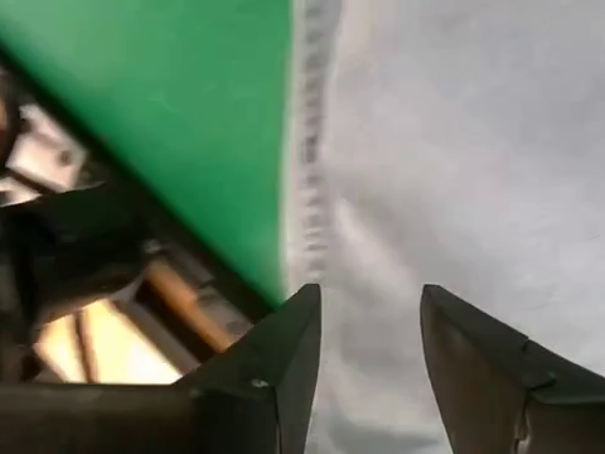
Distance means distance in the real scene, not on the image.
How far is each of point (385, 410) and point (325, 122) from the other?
0.15 meters

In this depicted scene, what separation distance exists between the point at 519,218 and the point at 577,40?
7.1 cm

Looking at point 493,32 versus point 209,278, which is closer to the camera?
point 493,32

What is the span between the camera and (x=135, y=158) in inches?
9.83

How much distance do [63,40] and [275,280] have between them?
192mm

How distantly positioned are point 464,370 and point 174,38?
8.46 inches

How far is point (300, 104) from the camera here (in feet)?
0.65

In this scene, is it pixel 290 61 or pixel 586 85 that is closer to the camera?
pixel 586 85

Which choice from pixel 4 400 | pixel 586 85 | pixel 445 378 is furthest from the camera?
pixel 586 85

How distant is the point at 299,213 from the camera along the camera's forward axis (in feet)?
0.70

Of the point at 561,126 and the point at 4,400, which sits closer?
the point at 4,400

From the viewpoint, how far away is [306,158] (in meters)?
0.20

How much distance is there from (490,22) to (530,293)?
0.12 metres

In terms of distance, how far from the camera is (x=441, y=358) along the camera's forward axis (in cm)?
8.6

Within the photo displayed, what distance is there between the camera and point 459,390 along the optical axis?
0.08m

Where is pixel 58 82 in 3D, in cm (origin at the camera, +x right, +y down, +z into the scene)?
(-15.1, -9.0, 25.9)

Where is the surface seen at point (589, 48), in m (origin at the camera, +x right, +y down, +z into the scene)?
(0.107, -0.067, 0.147)

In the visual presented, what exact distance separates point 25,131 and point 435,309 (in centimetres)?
26.5

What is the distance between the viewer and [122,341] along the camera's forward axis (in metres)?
0.27

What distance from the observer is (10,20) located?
0.26 metres

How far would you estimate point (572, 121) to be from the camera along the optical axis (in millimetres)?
154

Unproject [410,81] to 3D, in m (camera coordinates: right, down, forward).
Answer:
(0.047, -0.063, 0.176)

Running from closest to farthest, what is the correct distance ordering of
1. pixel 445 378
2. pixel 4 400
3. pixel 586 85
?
pixel 4 400
pixel 445 378
pixel 586 85
